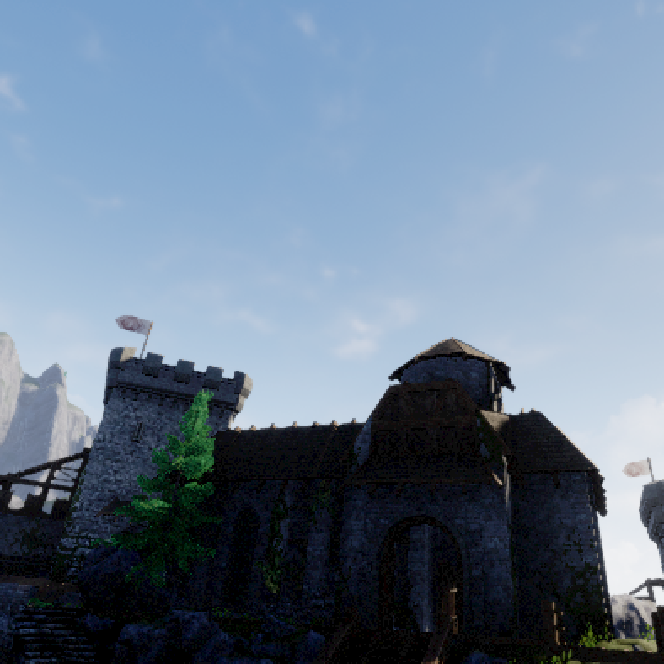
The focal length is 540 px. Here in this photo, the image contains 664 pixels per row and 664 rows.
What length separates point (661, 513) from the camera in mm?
46290

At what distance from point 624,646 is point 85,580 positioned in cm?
2094

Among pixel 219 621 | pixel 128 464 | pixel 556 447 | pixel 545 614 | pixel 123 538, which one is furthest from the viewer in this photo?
pixel 128 464

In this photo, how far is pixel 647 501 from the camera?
4750 centimetres

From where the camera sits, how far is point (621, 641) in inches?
728

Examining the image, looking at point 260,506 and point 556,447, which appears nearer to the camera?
point 556,447

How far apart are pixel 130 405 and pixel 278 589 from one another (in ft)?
84.6

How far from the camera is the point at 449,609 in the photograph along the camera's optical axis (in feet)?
94.3

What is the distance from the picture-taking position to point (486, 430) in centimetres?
2109

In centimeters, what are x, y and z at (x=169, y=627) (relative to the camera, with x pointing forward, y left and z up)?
(1860, 503, -940)

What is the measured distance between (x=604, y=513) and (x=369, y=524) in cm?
1186

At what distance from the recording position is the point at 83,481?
140 feet

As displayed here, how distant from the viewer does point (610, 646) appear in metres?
17.9

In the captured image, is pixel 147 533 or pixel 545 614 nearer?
pixel 545 614

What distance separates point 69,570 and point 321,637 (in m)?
29.9

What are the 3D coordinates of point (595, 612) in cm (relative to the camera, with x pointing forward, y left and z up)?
(1957, -956, -1010)

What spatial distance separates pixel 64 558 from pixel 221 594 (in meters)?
20.1

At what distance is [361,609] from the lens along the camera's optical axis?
20237 millimetres

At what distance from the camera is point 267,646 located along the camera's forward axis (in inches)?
658

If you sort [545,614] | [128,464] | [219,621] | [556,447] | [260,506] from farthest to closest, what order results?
[128,464]
[260,506]
[556,447]
[219,621]
[545,614]

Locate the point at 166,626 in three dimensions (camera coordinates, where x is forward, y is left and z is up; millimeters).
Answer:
(18658, 5150, -9371)

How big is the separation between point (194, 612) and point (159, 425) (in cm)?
2907

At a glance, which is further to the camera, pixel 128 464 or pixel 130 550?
pixel 128 464
